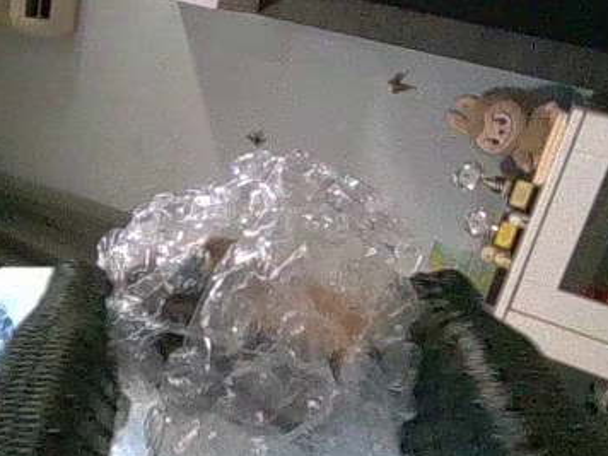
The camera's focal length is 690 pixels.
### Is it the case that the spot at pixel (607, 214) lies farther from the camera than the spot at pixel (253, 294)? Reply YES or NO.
YES.

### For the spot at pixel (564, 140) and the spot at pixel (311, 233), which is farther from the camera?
The spot at pixel (564, 140).

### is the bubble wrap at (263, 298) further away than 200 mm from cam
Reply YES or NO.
NO.

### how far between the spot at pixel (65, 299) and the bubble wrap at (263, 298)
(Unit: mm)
Around 25 mm.

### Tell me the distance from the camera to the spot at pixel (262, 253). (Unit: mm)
Around 91 mm.

